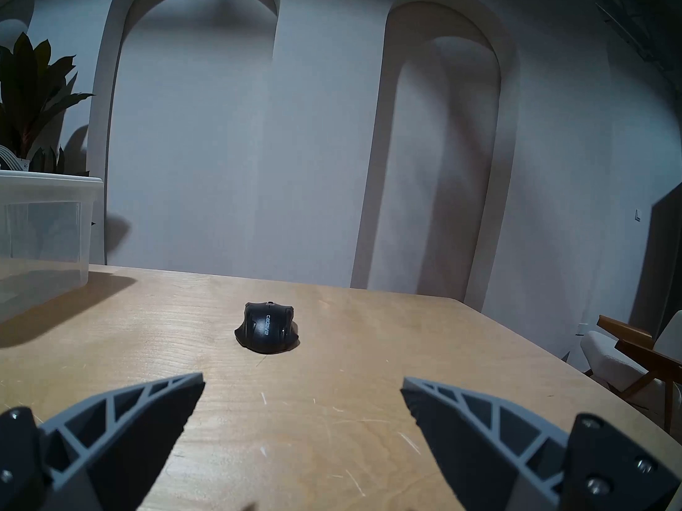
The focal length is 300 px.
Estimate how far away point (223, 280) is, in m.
0.59
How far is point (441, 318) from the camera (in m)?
0.52
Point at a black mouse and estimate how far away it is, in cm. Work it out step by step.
Position in the image: (267, 331)
Endpoints: (235, 329), (292, 326)
Apparent span = sqrt((292 - 235)^2 + (329 - 326)^2) = 57 px
True span: about 6.9 cm
Distance = focal length * true span / apparent span = 300 * 6.9 / 57 = 36.3 cm
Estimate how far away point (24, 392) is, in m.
0.20
